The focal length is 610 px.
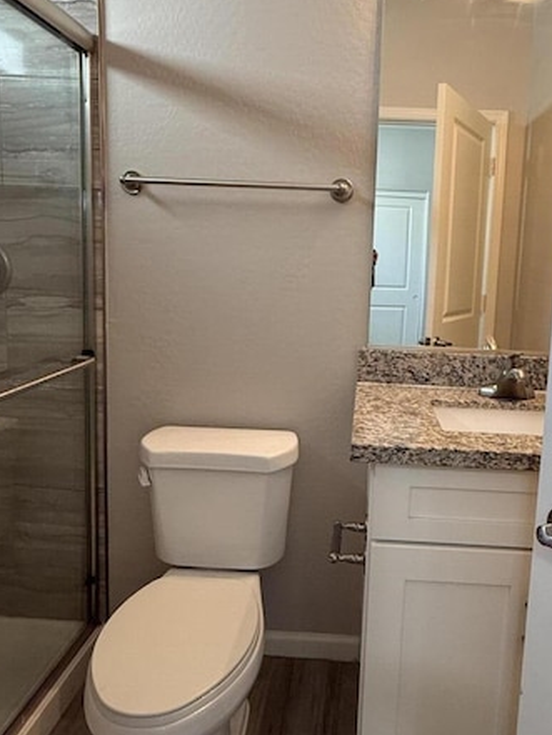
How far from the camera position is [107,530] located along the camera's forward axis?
200 centimetres

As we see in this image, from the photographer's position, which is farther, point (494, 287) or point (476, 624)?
point (494, 287)

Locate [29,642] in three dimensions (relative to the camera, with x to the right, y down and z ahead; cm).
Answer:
(-65, 74, 179)

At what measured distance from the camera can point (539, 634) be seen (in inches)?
33.8

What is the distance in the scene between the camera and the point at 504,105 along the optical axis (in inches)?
63.1

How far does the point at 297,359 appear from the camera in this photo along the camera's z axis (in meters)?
1.82

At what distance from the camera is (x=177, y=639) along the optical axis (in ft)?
4.58

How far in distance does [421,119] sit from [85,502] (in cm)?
150

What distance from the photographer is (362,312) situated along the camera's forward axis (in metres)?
1.77

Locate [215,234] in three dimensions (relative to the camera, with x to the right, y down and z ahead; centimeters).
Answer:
(-16, -39, 179)

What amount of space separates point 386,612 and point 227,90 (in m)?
1.41

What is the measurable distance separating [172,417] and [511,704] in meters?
1.17

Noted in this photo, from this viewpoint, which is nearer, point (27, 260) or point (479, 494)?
point (479, 494)

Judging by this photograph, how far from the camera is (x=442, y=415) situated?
1503 mm

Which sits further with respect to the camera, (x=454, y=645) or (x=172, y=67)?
(x=172, y=67)

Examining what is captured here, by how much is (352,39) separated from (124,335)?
107 cm

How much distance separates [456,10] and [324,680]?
196cm

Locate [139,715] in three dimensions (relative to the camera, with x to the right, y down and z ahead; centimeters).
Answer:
(-24, 64, 120)

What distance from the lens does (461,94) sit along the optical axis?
1619 millimetres

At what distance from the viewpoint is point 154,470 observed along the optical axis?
5.51 feet

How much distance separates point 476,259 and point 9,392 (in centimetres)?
128
